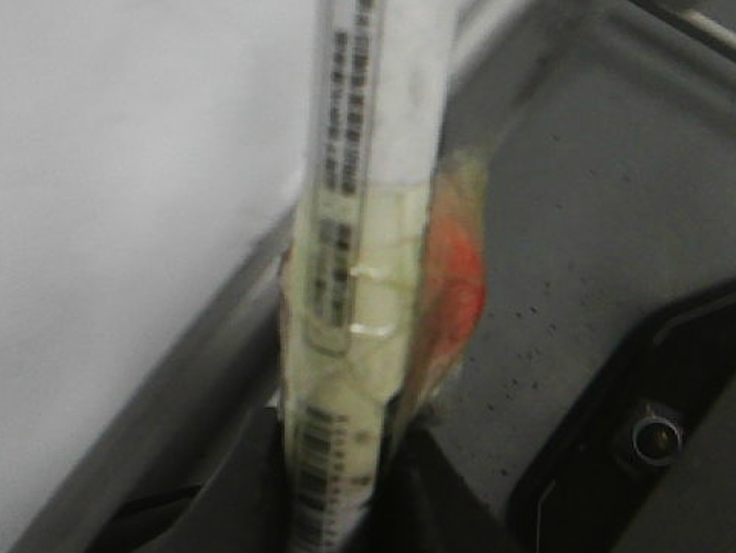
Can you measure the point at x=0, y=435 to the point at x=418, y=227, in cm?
Roughly 16.2 centimeters.
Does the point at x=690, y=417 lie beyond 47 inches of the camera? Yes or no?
No
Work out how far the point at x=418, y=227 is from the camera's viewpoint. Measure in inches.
About 3.3 inches from the camera.
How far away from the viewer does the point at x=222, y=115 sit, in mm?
199 millimeters or so.
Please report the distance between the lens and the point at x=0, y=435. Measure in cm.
Maybe 19.9 centimeters.
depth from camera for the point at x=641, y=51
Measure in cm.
It's about 110.8 centimeters away.
